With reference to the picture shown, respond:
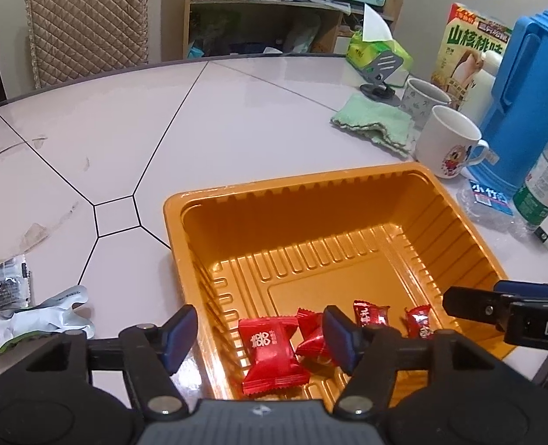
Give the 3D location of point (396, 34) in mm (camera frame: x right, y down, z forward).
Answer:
(547, -832, 1195)

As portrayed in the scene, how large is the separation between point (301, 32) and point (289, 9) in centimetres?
17.2

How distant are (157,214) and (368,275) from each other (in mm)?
219

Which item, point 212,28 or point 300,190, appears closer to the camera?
point 300,190

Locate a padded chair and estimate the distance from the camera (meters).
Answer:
(88, 17), 0.804 meters

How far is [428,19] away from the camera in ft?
3.311

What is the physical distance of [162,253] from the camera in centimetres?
28.8

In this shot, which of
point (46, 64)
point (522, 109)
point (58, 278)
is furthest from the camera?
point (46, 64)

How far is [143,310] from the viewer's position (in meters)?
0.249

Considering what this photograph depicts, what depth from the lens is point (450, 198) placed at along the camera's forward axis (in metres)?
0.305

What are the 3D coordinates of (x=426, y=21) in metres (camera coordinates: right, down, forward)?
(0.619, -0.812, 1.025)

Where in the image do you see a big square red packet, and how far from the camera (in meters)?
[272,356], 0.210 meters

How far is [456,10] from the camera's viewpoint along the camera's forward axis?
0.473 m

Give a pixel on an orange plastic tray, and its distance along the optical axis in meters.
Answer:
(458, 217), 0.290 meters

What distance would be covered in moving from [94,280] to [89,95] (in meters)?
0.363

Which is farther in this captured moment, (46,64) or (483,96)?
(46,64)

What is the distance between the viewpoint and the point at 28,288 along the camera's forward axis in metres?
0.222

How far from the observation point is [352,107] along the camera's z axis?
0.490 m

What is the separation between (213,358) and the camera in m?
0.171

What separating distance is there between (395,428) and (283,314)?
0.726 ft
